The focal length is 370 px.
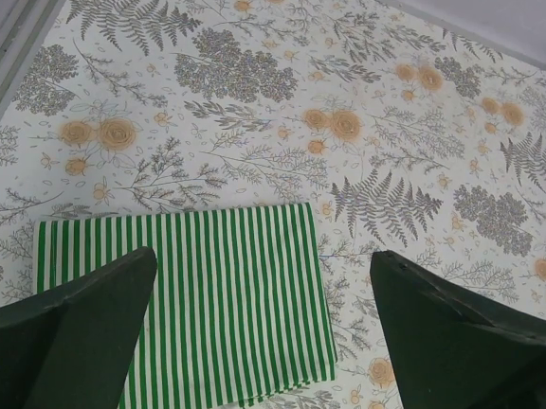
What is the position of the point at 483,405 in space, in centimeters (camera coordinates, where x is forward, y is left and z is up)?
(7.4, -4.3, -4.1)

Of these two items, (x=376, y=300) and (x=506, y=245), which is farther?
(x=506, y=245)

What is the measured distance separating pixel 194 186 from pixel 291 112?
0.158 m

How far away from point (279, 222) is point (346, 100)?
203 millimetres

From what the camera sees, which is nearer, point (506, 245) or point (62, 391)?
point (62, 391)

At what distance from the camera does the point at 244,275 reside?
0.383 metres

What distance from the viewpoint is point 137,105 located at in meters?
0.419

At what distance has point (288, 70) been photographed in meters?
0.486

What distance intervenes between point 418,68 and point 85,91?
0.452m

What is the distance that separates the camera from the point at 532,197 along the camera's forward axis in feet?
1.730

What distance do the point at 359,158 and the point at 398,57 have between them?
0.188m

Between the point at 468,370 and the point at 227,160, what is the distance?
1.214ft

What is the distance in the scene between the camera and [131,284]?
123 millimetres

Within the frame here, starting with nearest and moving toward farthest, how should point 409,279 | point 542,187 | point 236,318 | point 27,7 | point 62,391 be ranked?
1. point 62,391
2. point 409,279
3. point 236,318
4. point 27,7
5. point 542,187

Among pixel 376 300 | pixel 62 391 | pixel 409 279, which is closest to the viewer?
pixel 62 391

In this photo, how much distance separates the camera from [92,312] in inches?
3.79

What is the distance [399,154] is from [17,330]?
0.483 metres

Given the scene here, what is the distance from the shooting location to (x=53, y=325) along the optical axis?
0.079m

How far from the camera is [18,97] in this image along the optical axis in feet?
1.275

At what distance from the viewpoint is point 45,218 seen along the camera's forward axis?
0.359 m

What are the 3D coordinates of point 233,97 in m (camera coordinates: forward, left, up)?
(0.453, 0.048, 0.132)

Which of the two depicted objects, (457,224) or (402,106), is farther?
(402,106)

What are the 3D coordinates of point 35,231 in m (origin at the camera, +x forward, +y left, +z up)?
(0.335, 0.219, -0.025)
